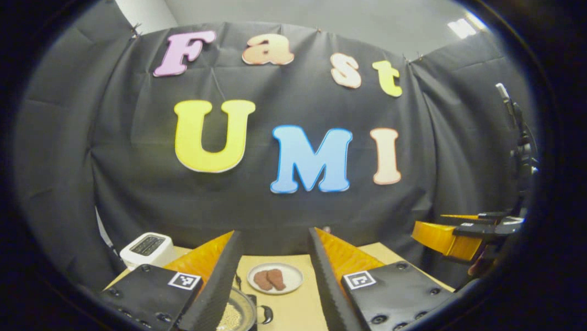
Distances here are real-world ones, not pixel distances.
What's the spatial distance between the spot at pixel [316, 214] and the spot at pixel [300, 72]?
Around 55.3 cm.
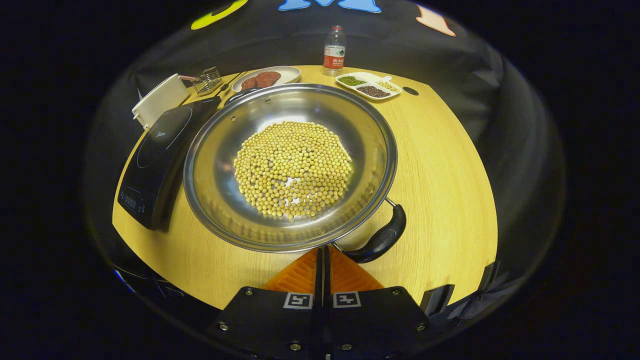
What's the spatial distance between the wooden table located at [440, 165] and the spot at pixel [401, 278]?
Around 22.5 cm.
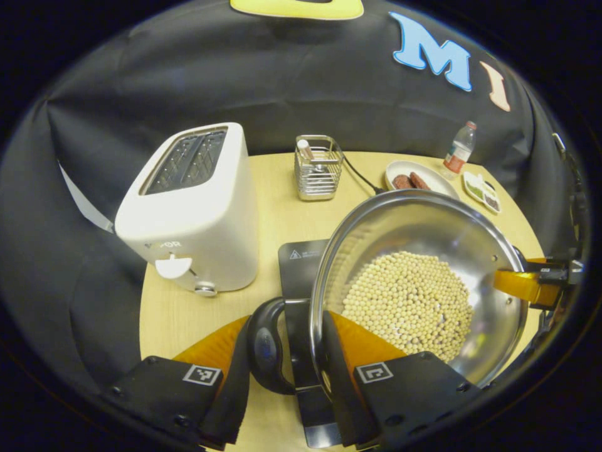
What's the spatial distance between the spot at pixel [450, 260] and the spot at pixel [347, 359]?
Around 21.0 cm.
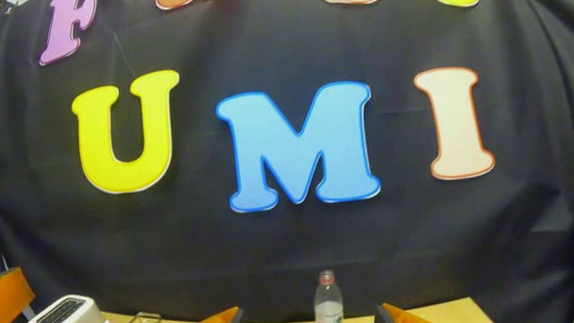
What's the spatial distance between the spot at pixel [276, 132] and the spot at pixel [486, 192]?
Around 53.4 cm.
